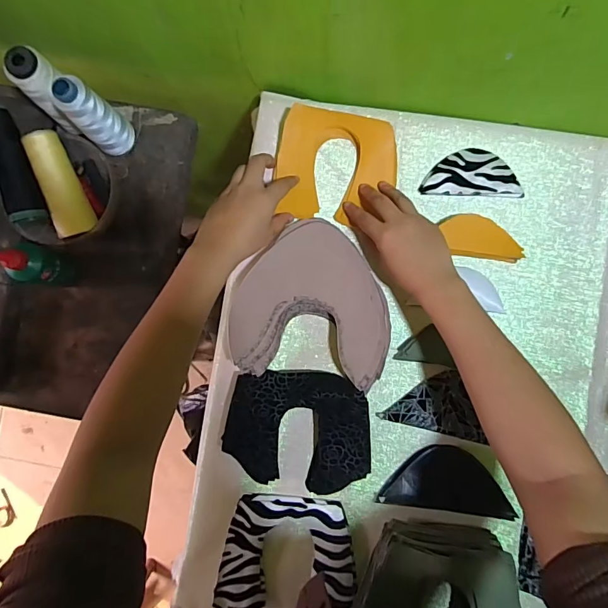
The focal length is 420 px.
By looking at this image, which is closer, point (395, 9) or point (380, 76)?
point (395, 9)

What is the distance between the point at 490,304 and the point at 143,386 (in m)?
0.375

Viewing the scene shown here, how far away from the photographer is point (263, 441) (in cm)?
47.8

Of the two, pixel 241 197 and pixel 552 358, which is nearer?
pixel 241 197

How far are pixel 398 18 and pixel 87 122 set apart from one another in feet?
1.070

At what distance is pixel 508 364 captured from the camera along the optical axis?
14.54 inches

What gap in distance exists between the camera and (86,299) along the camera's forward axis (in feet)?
1.681

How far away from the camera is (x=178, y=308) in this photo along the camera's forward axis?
37.3cm

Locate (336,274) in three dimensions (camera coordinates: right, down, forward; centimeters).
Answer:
(3.7, -3.4, 47.7)

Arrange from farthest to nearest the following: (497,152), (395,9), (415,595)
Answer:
(497,152) > (415,595) > (395,9)

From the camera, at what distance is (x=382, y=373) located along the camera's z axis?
0.494 m

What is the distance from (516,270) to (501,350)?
0.153m

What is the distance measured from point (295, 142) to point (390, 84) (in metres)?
0.119

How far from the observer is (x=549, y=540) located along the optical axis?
30.6 centimetres

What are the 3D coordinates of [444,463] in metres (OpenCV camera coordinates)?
(0.168, 0.190, 0.505)

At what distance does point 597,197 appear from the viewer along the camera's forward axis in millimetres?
486

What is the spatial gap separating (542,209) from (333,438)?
1.166ft

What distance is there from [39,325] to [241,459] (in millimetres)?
292

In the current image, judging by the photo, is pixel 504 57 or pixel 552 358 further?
pixel 552 358

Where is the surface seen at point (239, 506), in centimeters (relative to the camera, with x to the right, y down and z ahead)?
(-7.4, 23.1, 48.3)

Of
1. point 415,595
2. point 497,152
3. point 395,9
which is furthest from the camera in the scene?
point 497,152

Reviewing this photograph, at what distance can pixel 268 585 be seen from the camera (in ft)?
1.597

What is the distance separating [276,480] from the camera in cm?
49.1
